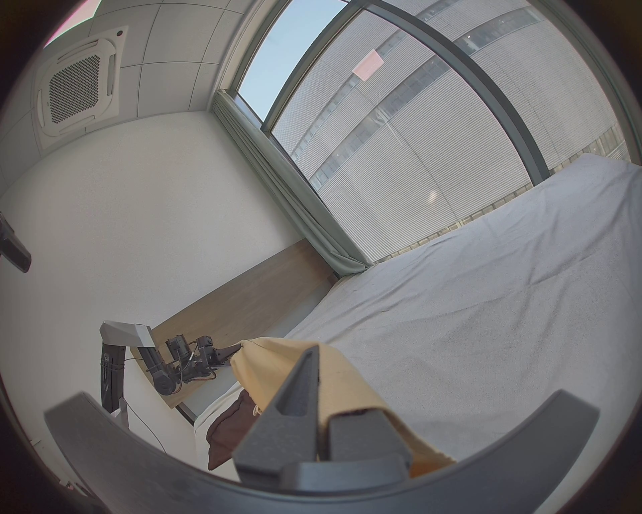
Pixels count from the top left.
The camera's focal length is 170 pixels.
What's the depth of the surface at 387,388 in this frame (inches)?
11.9 inches.
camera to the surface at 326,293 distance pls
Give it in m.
1.396 meters.
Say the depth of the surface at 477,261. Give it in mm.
459 millimeters.
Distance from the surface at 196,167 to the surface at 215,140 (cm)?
45.6 centimeters.
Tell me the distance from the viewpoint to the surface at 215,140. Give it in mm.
1373 millimeters.
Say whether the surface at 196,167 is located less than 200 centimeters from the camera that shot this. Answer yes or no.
Yes.
